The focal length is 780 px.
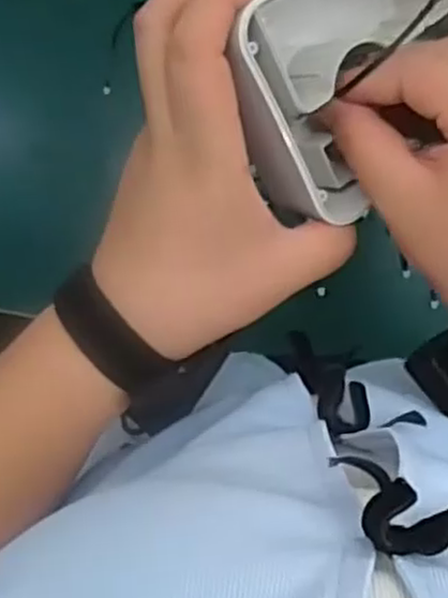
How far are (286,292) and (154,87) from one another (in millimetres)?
98

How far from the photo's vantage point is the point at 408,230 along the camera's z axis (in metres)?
0.307

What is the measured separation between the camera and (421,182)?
0.298 metres

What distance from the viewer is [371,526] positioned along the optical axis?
22.1 cm

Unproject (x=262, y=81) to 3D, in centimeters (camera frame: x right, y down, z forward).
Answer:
(1.4, -8.2, 29.7)

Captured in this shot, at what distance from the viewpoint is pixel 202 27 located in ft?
0.924

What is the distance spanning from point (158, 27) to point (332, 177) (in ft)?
0.327

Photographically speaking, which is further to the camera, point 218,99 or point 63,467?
point 63,467

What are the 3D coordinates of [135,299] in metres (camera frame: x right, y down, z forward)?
(-0.035, 0.000, 0.311)

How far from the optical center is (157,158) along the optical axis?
0.301m

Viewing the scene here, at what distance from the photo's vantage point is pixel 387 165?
1.006 feet

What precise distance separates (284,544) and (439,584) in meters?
0.043

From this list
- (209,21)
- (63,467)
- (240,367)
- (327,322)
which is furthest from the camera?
(327,322)

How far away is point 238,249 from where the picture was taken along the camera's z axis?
303mm

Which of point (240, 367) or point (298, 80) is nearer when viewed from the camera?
point (298, 80)

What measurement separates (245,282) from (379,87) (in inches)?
3.63

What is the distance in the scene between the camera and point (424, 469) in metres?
0.267

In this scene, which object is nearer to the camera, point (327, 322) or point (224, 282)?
point (224, 282)

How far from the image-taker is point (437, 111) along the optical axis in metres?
0.289

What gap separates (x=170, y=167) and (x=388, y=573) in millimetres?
164

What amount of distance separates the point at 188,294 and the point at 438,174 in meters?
0.105

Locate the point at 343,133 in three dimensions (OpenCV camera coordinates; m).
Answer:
(0.049, -0.068, 0.323)

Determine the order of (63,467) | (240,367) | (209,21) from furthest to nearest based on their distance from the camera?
(240,367) > (63,467) > (209,21)
